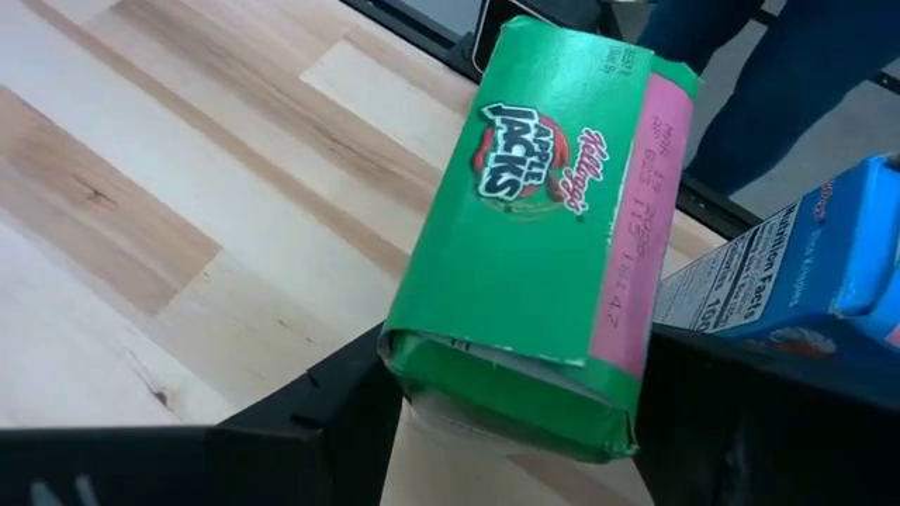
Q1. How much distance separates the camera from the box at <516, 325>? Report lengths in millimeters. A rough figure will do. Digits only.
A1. 64

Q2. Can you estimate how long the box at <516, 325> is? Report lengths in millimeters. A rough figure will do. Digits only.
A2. 75

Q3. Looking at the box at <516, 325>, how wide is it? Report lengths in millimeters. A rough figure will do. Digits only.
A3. 38

